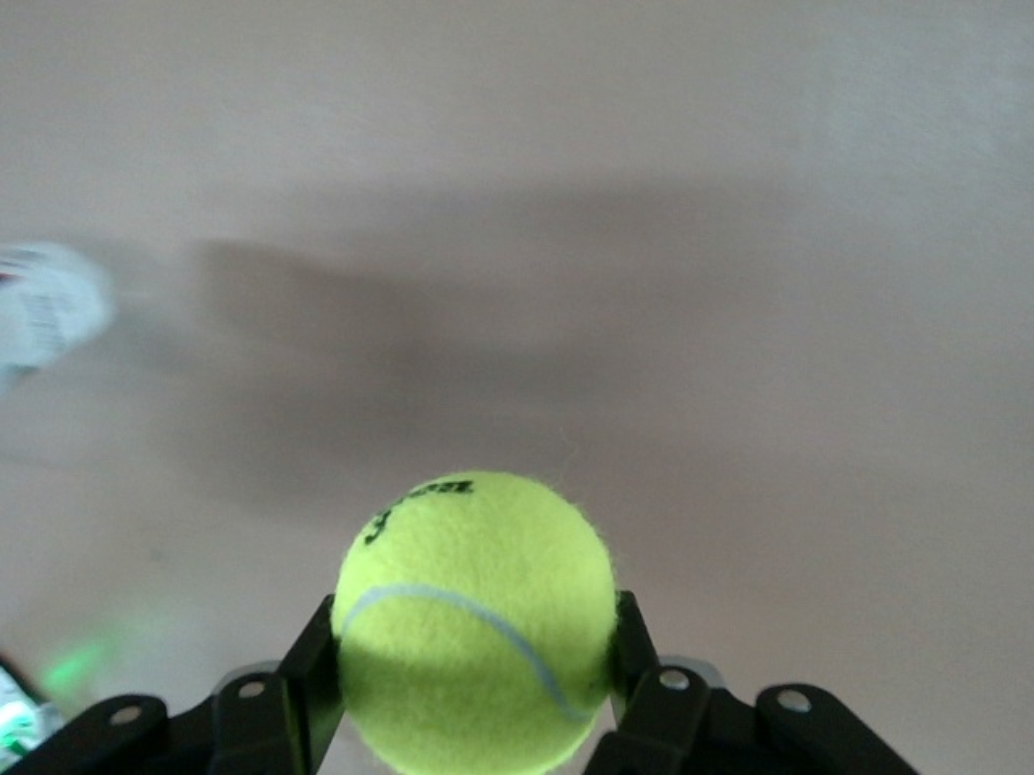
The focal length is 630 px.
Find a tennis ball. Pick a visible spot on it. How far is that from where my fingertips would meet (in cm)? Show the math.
Where the fingertips would meet: pixel (479, 617), depth ≈ 16.4 cm
Tennis ball: pixel (475, 612), depth ≈ 12.3 cm
Forward = object depth - fingertip depth = 12.3 - 16.4 = -4.1 cm
Right of the fingertips ≈ 0.2 cm
Down from the fingertips ≈ -1.6 cm
Distance = sqrt(forward^2 + right^2 + down^2) = sqrt((-4.1)^2 + 0.2^2 + (-1.6)^2) = 4.4 cm
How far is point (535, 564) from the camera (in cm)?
13.1
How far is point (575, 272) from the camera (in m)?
0.402
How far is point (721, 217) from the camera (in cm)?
36.0
